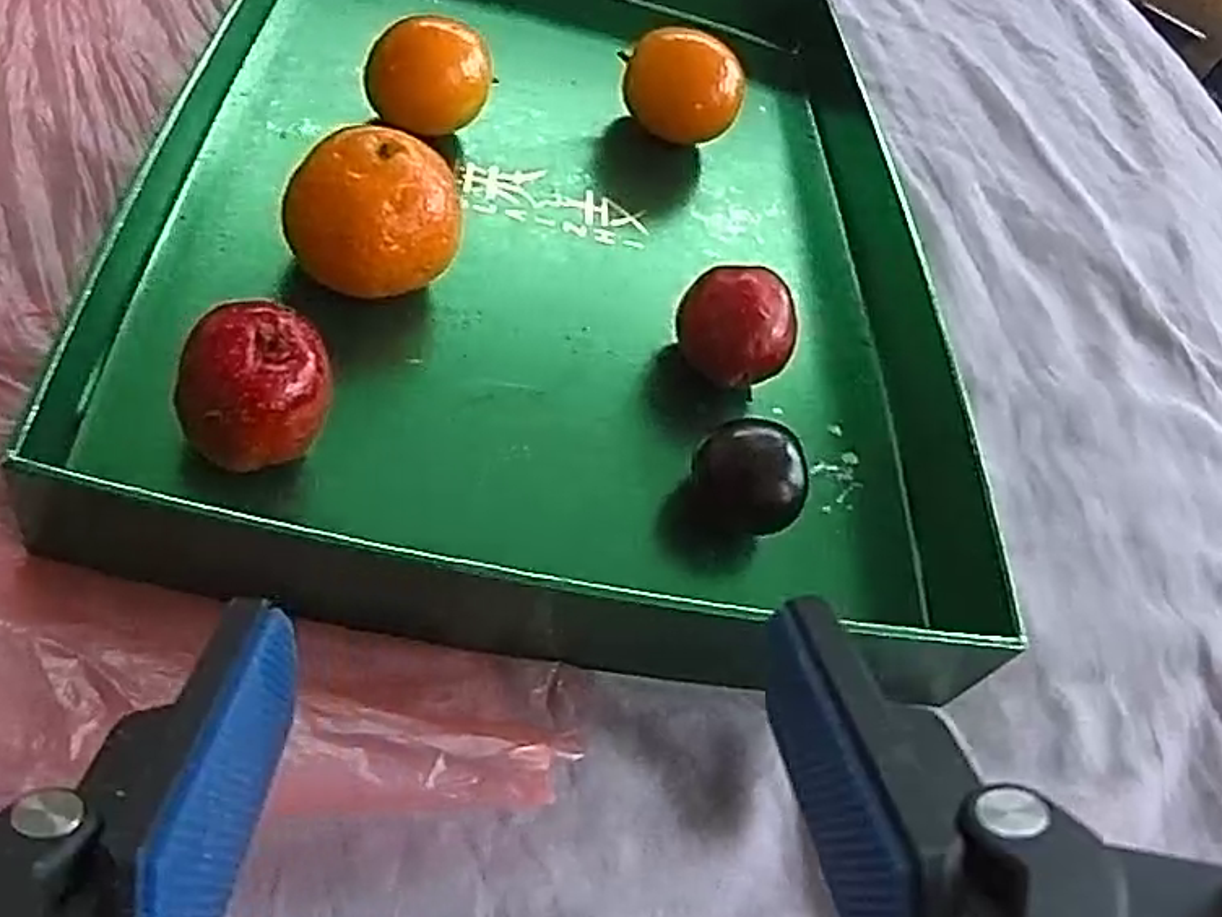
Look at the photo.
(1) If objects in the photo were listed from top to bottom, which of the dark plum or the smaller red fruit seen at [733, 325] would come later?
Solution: the dark plum
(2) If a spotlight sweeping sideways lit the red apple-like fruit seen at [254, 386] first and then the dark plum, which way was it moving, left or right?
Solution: right
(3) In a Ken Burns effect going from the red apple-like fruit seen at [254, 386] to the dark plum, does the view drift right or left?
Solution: right
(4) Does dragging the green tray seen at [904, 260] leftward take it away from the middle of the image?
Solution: no
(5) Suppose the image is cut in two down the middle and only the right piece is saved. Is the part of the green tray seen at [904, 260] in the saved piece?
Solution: yes
